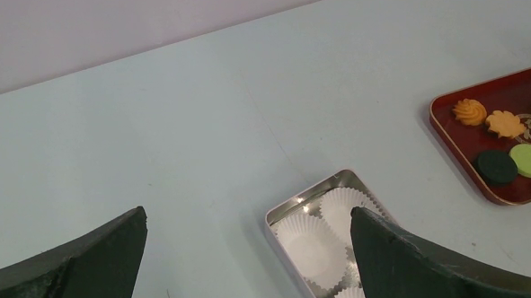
- Suppose the image is mirrored across its vertical midline. Is the green round at x=522, y=154 then right or left of centre?
- left
- If this image were split down the middle into two tiles, which tile would lack the green round at x=522, y=154, right or left?
- left
